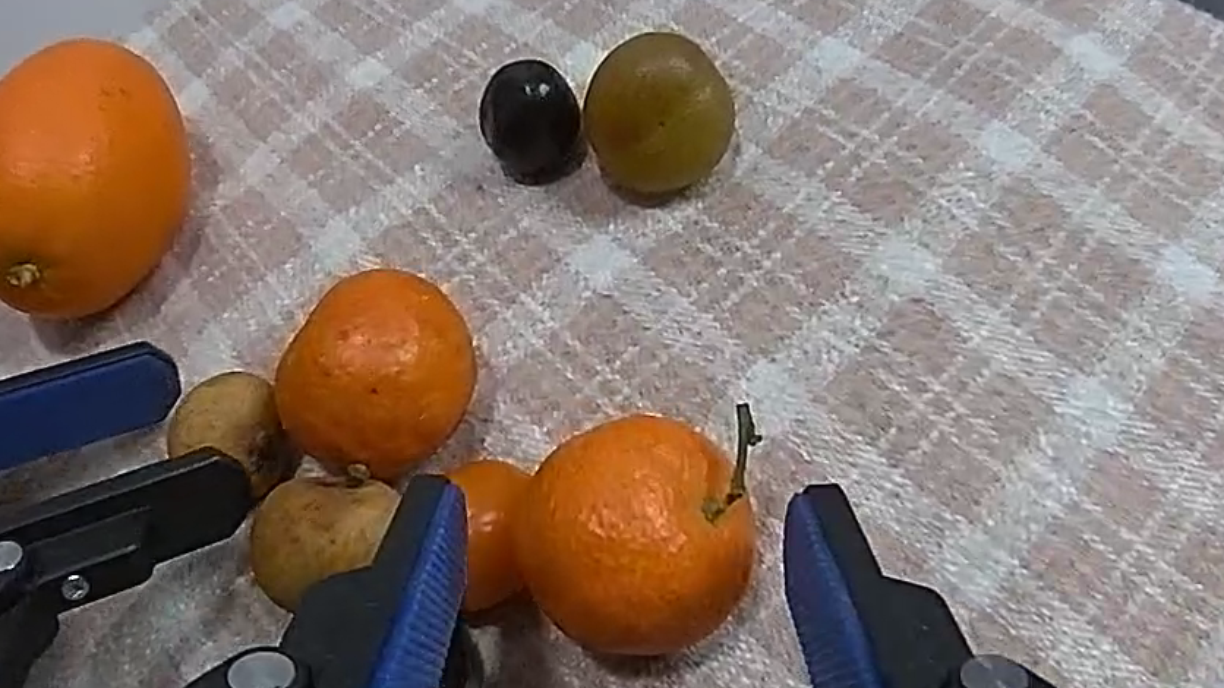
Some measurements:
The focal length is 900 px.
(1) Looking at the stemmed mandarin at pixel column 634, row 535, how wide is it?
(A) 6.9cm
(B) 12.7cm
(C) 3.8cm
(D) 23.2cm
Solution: C
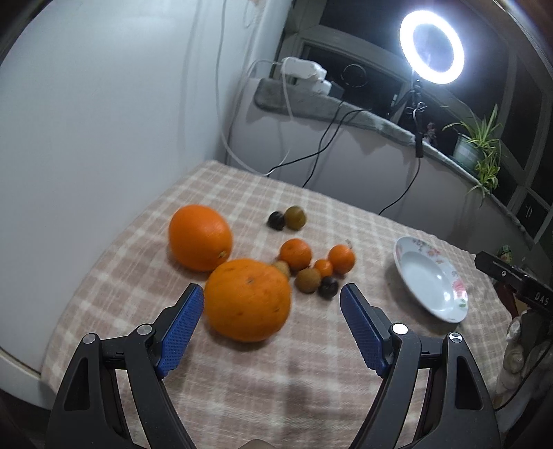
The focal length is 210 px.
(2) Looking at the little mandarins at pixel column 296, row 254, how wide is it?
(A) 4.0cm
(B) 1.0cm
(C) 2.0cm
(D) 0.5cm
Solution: A
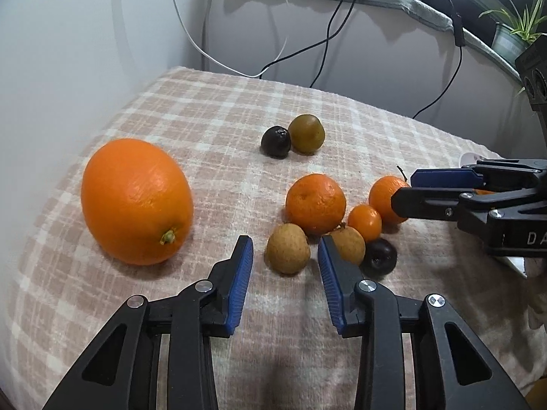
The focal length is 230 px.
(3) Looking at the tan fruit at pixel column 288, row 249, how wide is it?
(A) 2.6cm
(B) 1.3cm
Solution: A
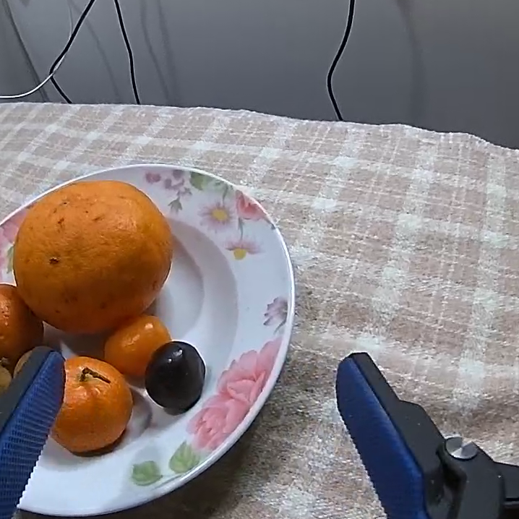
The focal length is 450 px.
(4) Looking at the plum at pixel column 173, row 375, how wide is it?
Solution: 2.4cm
